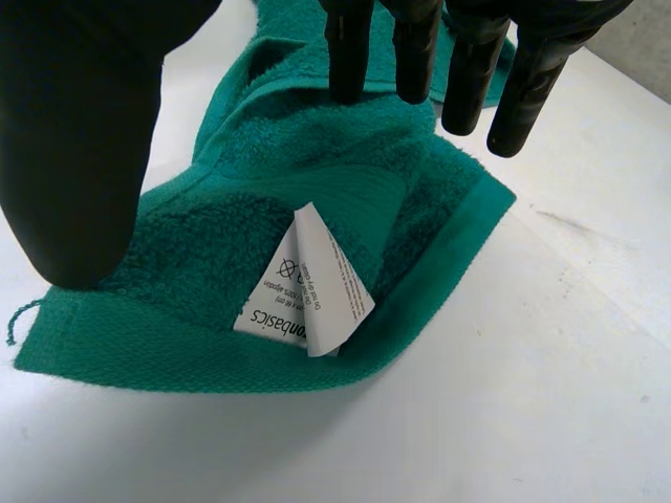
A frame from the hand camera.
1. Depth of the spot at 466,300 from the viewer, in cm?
19.6
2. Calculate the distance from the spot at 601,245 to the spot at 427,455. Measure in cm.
20.5
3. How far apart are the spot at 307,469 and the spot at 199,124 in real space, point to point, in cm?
16.8
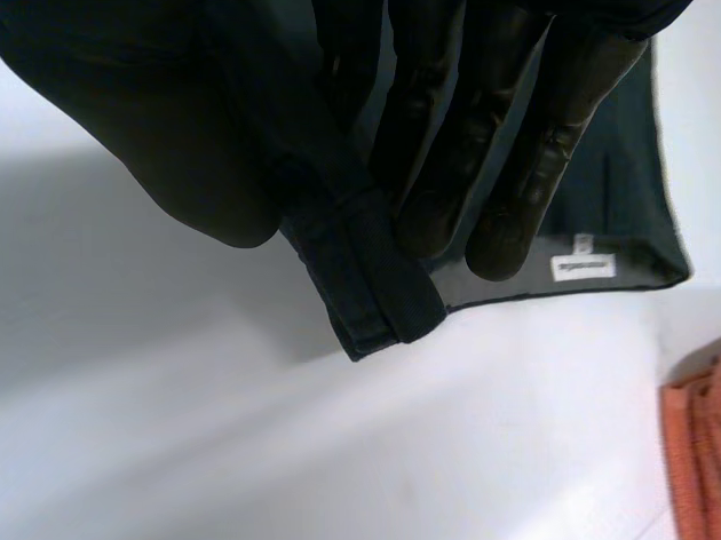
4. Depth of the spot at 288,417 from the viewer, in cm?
19.9
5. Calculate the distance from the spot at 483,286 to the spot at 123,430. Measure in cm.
19.3
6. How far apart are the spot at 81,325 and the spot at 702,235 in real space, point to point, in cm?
50.0
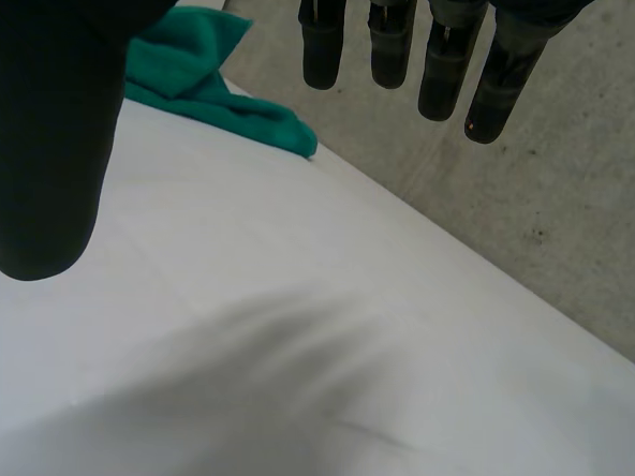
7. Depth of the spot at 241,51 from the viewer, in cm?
90.8
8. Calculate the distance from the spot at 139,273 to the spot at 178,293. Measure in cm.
2.4
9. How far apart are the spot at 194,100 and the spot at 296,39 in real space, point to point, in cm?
38.9
